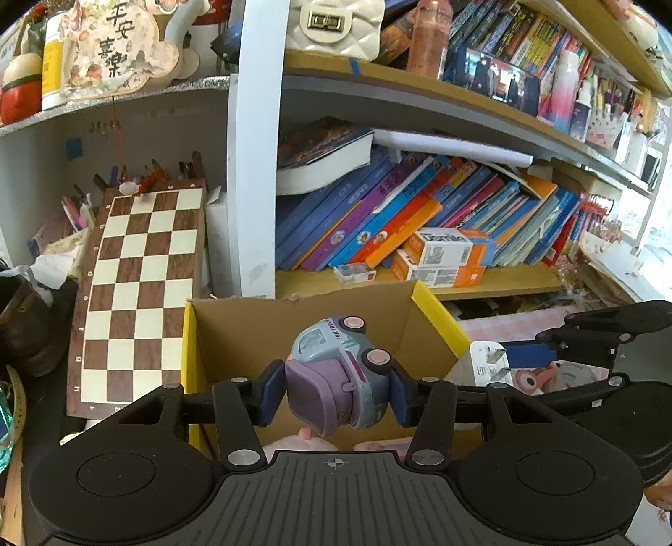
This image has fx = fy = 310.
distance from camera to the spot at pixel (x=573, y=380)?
355 mm
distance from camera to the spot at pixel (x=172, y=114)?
439 mm
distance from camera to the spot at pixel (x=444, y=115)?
516 mm
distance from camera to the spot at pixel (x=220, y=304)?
265 mm
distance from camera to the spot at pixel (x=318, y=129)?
431 mm
